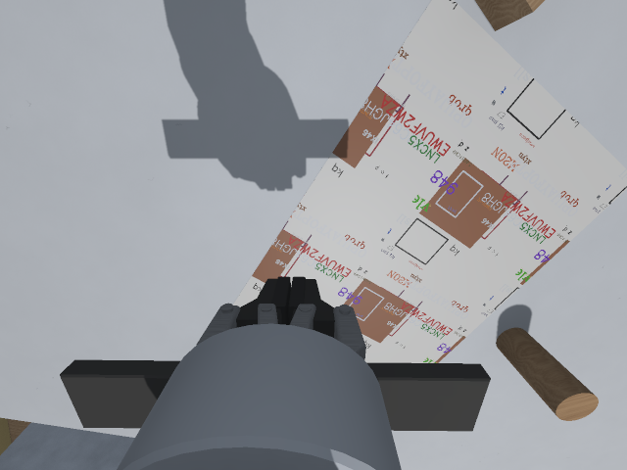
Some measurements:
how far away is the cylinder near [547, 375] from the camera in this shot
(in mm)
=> The camera is 214 mm from the cylinder near [547, 375].
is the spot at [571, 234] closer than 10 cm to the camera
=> no
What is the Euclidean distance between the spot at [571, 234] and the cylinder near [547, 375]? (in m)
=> My estimate is 0.117 m.
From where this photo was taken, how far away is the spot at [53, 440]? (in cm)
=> Roughly 44.3 cm.
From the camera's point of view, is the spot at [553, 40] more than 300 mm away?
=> no
